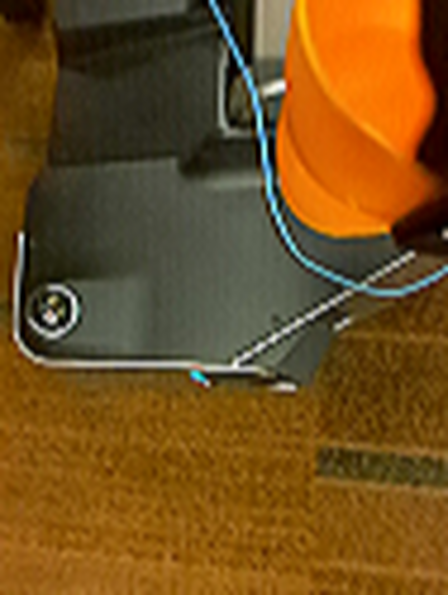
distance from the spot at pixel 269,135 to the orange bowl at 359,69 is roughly 26.6 cm
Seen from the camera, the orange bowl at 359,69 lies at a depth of 17.2 cm.
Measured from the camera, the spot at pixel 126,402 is 71.5 cm away.
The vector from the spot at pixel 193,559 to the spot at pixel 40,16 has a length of 106.0 cm.
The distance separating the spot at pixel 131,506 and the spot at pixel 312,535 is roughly 28.6 cm.
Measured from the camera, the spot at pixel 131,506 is 68.7 cm away.
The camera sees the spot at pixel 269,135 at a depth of 42.9 cm.
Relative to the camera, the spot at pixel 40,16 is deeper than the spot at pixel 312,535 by 22.4 cm.
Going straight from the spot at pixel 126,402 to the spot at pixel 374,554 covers 44.8 cm.
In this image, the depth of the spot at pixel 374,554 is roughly 65.3 cm.
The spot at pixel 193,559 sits 66.8 cm from the camera.
